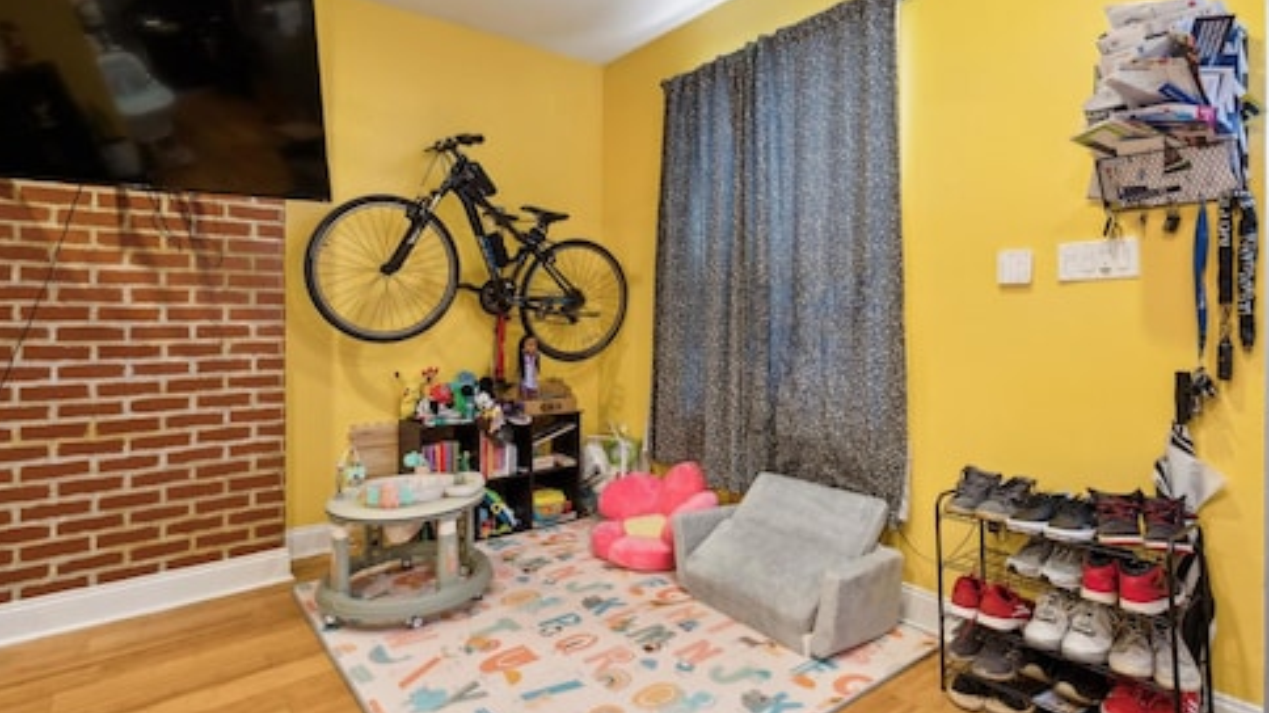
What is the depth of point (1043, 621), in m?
1.958
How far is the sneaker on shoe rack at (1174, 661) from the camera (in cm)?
180.4
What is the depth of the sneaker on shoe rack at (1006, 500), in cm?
212.9
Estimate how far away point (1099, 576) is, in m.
1.824
